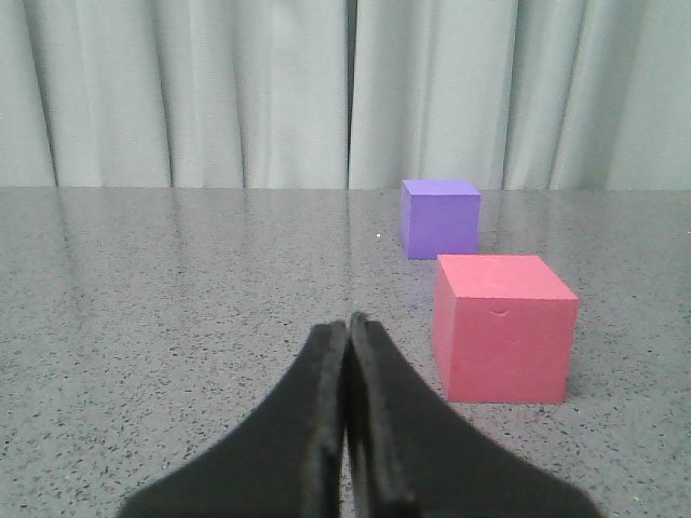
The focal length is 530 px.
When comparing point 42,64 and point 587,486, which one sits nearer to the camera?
point 587,486

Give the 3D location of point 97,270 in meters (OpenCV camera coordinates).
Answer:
(-0.207, 0.029, 0.444)

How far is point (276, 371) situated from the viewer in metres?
0.300

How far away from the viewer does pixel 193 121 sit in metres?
0.705

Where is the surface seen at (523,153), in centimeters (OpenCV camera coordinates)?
(23.6, -10.9, 71.1)

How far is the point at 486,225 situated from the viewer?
1.870 ft

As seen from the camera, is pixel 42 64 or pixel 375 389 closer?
pixel 375 389

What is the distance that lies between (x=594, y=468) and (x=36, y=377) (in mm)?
286

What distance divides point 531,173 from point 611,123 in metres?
0.121

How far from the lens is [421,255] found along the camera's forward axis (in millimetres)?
469

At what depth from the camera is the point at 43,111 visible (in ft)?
2.272

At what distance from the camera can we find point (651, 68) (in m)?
0.687

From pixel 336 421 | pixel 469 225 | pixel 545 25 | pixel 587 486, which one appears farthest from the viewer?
pixel 545 25

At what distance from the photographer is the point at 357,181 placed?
71.7 cm

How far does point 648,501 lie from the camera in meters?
0.214

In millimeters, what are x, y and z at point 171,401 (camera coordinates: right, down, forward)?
(-90, 86, 274)

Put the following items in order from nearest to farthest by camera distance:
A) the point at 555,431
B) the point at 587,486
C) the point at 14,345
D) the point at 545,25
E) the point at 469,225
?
the point at 587,486 < the point at 555,431 < the point at 14,345 < the point at 469,225 < the point at 545,25

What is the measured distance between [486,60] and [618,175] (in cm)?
25.3

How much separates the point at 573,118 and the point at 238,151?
1.452 feet

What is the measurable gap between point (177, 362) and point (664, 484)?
0.816 ft

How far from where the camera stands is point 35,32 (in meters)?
0.660

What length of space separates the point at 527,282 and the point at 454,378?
62mm

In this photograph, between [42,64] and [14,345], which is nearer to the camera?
[14,345]
